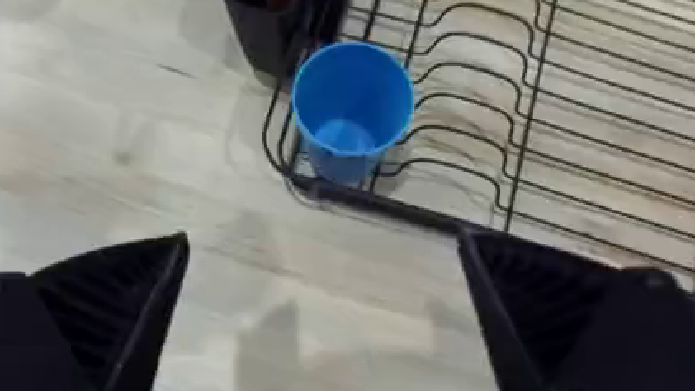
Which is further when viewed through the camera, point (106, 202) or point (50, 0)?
point (50, 0)

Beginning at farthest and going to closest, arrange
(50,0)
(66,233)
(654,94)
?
(654,94) → (50,0) → (66,233)

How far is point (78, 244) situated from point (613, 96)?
0.457 m

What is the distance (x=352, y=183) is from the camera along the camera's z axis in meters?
0.471

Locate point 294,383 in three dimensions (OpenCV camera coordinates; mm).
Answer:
(-39, 139, 445)

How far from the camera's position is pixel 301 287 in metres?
0.463

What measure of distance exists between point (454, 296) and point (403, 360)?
0.209 feet

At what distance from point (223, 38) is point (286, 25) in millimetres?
134

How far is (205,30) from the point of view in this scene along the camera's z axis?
50.6 centimetres

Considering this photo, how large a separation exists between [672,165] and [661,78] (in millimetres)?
80

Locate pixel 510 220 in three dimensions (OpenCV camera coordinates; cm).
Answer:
(12.9, 2.0, 48.8)

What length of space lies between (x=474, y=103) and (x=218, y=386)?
305mm

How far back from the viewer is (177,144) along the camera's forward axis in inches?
18.87

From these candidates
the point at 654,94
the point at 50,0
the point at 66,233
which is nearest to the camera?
the point at 66,233

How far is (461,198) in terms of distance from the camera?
49.2 centimetres

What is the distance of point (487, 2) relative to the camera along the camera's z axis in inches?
21.23

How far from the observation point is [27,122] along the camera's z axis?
470 mm

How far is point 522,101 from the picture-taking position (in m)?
0.520

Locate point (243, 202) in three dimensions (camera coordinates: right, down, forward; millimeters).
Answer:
(-83, 5, 474)

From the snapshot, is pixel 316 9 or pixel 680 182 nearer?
pixel 316 9

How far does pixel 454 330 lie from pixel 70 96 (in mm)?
358

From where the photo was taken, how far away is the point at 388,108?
42.9 cm
